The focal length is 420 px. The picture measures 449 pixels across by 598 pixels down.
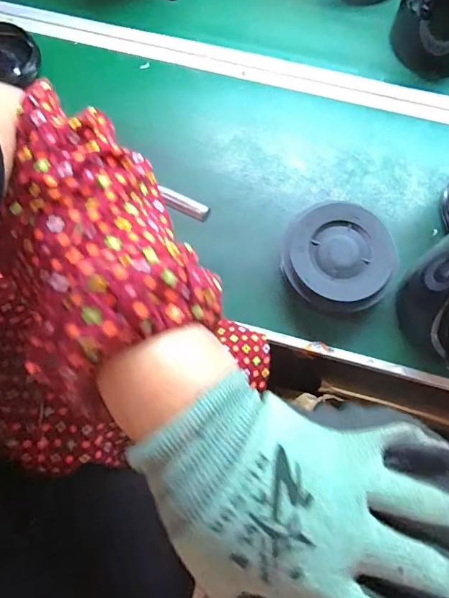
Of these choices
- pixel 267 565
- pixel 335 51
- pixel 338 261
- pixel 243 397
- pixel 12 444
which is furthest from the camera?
pixel 335 51

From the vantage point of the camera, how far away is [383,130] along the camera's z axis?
1.676ft

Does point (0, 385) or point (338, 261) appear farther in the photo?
point (338, 261)

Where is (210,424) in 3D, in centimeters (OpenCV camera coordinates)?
(-0.4, 5.6, 21.5)

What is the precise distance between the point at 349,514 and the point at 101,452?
0.758ft

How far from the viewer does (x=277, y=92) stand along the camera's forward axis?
539mm

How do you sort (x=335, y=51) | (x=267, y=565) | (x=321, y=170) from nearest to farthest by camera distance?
(x=267, y=565) → (x=321, y=170) → (x=335, y=51)

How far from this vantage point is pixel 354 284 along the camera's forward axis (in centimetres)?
42.7

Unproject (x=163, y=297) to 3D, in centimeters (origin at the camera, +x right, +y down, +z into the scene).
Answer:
(-2.9, -0.4, 23.1)

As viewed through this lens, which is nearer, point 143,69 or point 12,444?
point 12,444

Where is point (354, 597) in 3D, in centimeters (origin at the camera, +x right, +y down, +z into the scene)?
(5.5, 11.8, 19.0)

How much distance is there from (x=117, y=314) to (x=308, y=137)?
1.331 feet

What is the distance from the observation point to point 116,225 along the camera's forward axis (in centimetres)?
25.2

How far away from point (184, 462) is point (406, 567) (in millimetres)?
103

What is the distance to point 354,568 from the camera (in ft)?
0.64

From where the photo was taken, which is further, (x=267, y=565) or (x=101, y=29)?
(x=101, y=29)

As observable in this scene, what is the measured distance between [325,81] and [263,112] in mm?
99

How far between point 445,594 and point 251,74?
565 millimetres

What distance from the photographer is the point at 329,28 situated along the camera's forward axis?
55.8 centimetres

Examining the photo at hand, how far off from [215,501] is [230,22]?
2.026 ft

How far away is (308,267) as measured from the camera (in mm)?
434

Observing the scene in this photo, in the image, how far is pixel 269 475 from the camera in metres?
0.20

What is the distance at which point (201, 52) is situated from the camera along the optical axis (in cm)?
55.8
